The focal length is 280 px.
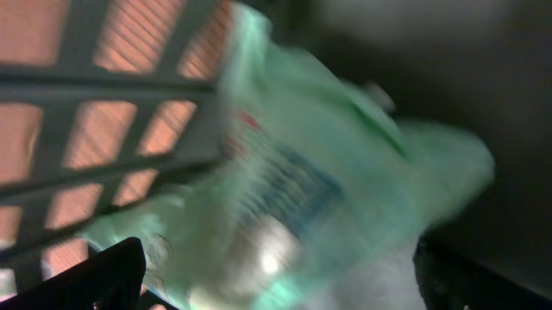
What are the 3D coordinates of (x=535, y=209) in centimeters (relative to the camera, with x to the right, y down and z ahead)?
(8.0, 1.7, 8.6)

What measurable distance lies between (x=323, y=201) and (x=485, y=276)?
0.046 metres

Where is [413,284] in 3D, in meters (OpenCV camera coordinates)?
(0.050, 0.048, 0.103)

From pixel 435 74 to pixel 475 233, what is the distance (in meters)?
0.055

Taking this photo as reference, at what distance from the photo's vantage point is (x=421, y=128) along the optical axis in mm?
92

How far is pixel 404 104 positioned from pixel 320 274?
0.065 meters

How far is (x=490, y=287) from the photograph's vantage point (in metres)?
0.064

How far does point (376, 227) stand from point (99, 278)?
0.273 ft

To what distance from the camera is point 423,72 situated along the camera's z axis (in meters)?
0.090

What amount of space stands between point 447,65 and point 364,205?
0.051 metres

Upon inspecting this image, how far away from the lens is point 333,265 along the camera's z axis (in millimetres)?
97

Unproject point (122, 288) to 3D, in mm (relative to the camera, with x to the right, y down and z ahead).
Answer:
(-48, 42, 86)

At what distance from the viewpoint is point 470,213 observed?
93 millimetres

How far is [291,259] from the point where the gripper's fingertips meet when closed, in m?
0.006

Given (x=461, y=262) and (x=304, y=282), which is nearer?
(x=461, y=262)

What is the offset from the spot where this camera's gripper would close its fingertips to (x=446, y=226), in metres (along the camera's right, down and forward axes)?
(0.060, -0.009, 0.002)

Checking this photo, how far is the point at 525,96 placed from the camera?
81 mm

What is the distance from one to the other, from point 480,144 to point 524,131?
1.1 cm

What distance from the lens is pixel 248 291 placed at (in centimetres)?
10.3

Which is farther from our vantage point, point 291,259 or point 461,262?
point 291,259

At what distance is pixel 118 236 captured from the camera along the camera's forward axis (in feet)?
0.372

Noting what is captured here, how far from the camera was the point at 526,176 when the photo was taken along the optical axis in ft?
0.278
